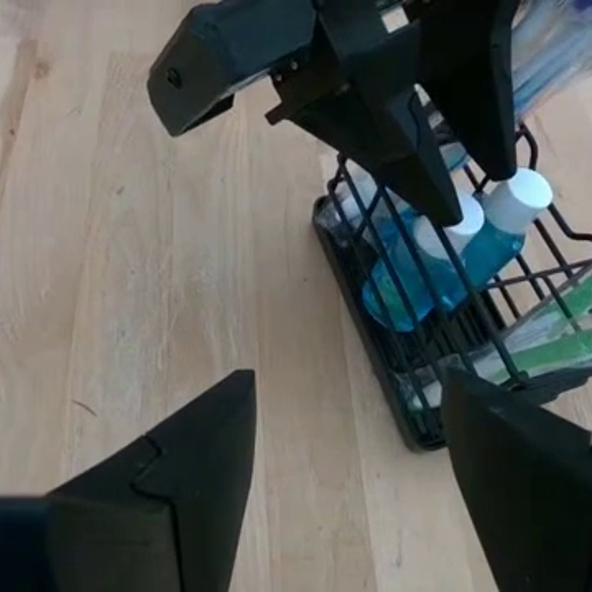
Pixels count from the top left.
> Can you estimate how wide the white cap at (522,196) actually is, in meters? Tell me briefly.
The estimated width of the white cap at (522,196) is 0.03 meters.
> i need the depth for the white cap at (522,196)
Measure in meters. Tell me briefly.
Measured from the camera, the white cap at (522,196) is 0.22 meters away.
